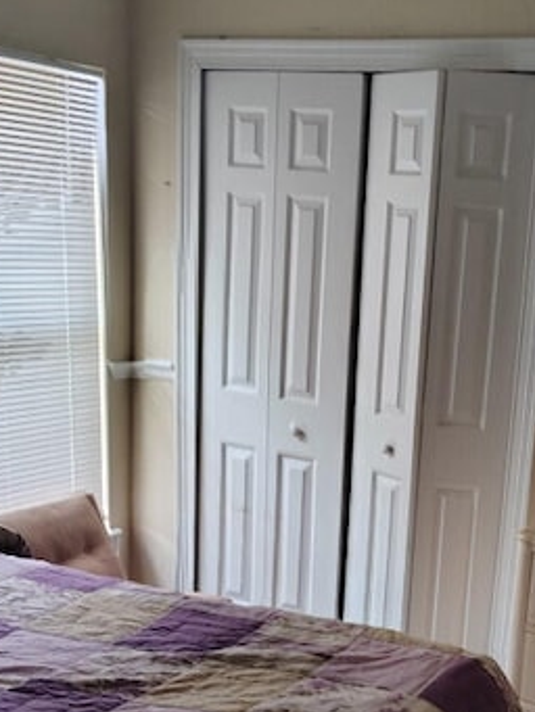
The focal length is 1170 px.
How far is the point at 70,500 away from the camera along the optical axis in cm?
411

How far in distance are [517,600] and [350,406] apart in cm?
106

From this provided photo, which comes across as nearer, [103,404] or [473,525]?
[473,525]

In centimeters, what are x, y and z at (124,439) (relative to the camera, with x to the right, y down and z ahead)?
(-55, 33, 464)

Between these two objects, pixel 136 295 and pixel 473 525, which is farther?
pixel 136 295

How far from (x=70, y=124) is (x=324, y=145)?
2.95 ft

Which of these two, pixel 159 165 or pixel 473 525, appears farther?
pixel 159 165

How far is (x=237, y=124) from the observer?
431 centimetres

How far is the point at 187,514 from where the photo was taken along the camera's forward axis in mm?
4534

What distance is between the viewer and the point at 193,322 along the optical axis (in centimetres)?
445

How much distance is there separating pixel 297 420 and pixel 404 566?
0.66 meters

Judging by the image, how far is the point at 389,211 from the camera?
3.94m

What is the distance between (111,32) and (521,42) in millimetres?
1533

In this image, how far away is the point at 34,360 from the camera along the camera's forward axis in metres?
4.24

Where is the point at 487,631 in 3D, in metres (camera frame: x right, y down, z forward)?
(0.74, 0.93, 3.81)

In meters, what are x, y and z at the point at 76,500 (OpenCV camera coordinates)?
(-0.66, 0.51, 4.12)

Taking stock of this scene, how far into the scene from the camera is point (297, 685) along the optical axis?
2.28 metres

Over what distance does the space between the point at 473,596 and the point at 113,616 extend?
61.3 inches

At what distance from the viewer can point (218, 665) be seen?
2.40 m

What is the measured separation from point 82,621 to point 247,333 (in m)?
1.80

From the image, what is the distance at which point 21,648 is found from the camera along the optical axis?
250cm
